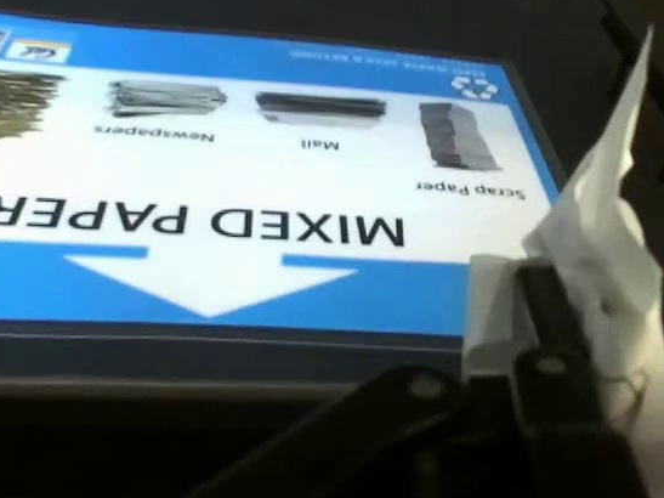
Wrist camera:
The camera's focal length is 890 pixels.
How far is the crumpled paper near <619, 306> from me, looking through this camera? about 0.136m
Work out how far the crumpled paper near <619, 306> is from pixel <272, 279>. about 0.181m
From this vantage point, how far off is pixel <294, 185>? about 0.352m
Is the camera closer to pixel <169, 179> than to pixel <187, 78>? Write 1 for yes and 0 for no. 1
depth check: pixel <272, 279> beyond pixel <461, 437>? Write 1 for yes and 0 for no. 1
